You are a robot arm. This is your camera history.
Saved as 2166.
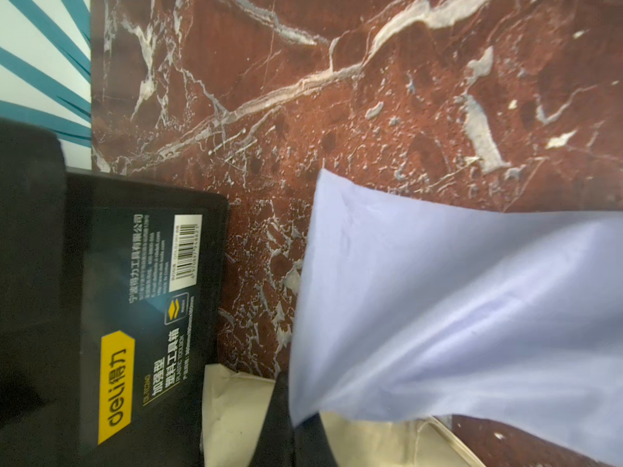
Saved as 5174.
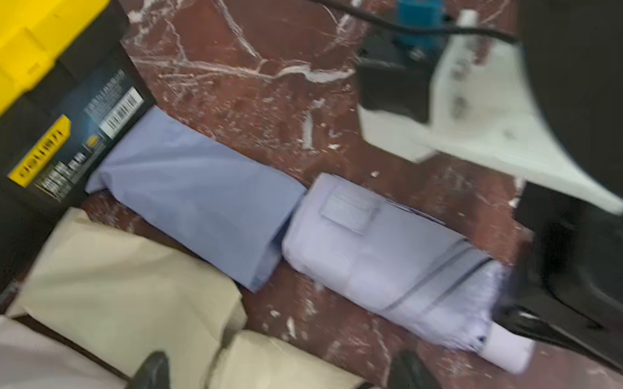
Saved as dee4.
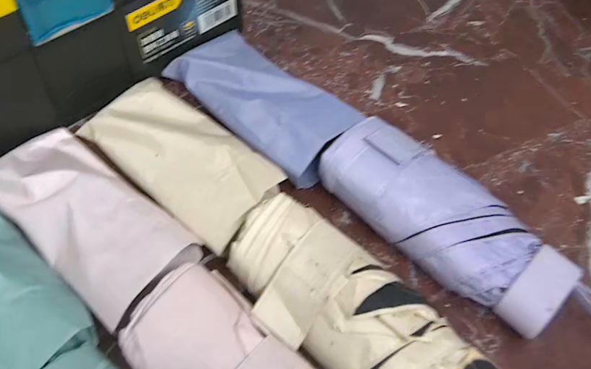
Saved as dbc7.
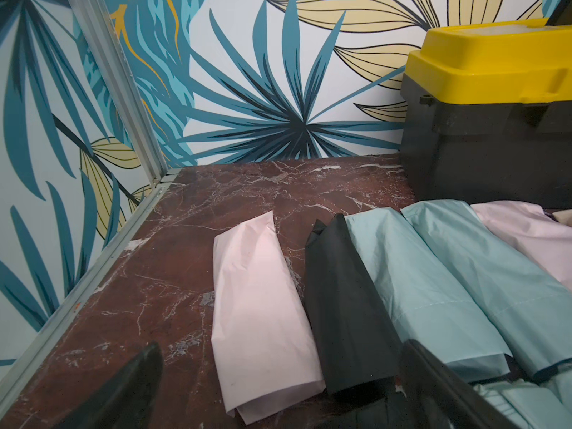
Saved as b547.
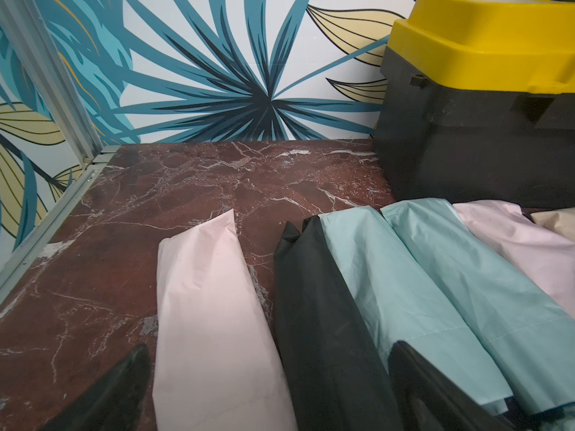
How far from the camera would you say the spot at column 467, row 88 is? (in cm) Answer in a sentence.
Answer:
From where the picture was taken, the spot at column 467, row 88 is about 20.3 cm away.
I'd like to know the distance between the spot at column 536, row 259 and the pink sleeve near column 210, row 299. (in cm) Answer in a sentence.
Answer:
The distance separating the spot at column 536, row 259 and the pink sleeve near column 210, row 299 is roughly 28.2 cm.
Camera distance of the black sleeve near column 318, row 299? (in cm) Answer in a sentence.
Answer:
Seen from the camera, the black sleeve near column 318, row 299 lies at a depth of 16.3 cm.
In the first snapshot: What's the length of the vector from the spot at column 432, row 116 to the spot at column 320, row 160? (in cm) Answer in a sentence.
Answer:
Measured point to point, the spot at column 432, row 116 and the spot at column 320, row 160 are 5.9 cm apart.
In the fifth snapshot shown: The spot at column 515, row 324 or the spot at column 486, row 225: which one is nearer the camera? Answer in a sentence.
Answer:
From the camera's viewpoint, the closer of the spot at column 515, row 324 and the spot at column 486, row 225 is the spot at column 515, row 324.
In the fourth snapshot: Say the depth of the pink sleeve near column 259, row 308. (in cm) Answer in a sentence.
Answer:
The distance from the camera to the pink sleeve near column 259, row 308 is 21.2 cm.
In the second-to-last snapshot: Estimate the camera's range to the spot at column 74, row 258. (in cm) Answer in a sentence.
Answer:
The distance between the lens and the spot at column 74, row 258 is 33.5 cm.
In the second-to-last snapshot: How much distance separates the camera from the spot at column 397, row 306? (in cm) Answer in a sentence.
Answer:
In camera coordinates, the spot at column 397, row 306 has a depth of 20.1 cm.
